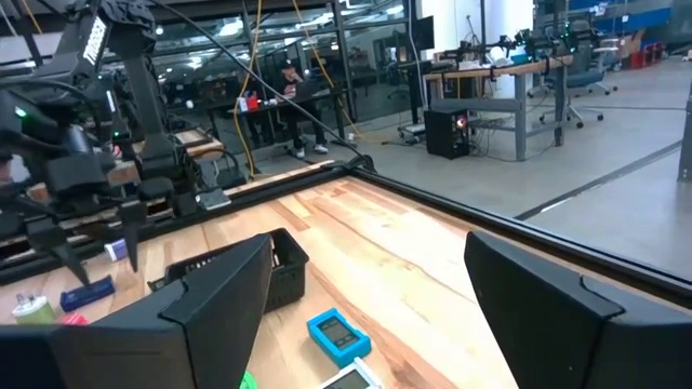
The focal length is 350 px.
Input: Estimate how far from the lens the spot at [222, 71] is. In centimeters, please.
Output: 415.6 cm
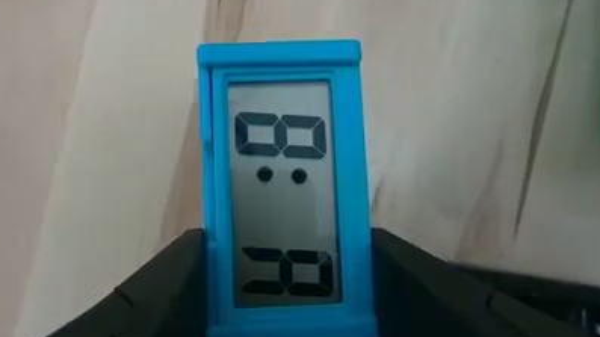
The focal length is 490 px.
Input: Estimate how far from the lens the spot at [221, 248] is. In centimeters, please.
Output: 9.0 cm
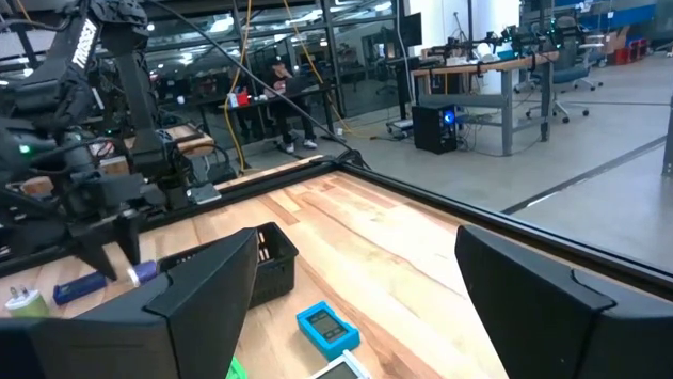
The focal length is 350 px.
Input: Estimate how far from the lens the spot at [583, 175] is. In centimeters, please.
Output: 255.2 cm
